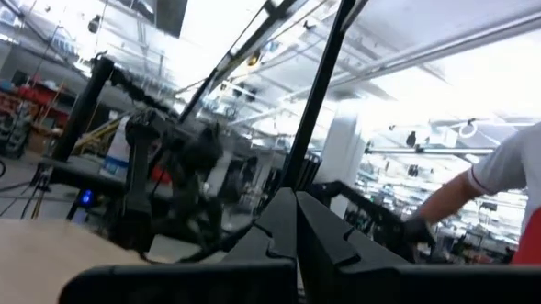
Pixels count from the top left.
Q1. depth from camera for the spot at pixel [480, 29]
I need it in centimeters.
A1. Looks like 250.1 centimeters.

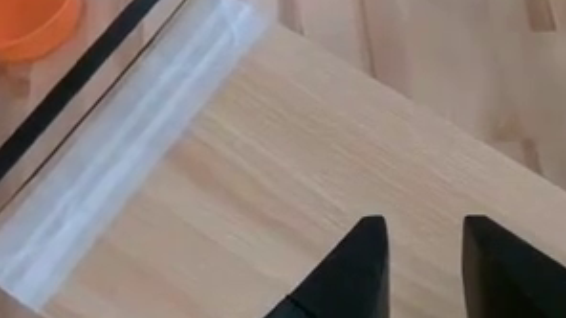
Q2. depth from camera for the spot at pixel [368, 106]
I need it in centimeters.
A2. Looks like 34.3 centimeters.

